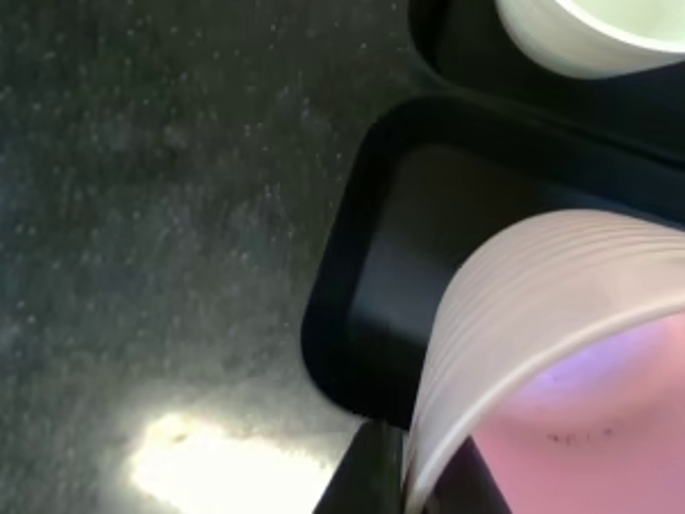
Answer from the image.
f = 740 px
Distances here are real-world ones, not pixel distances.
How much distance lies between the spot at (292, 217) and the spot at (319, 219), point to point?
Straight line: 0.9 centimeters.
what depth is the spot at (292, 217) at
Roughly 23.3 centimeters.
Tell me how far it is between the spot at (110, 408) and the spot at (242, 23).
Just about 12.9 centimeters.
What's the camera depth reading for the spot at (235, 337)?
I'd say 23.4 centimeters.
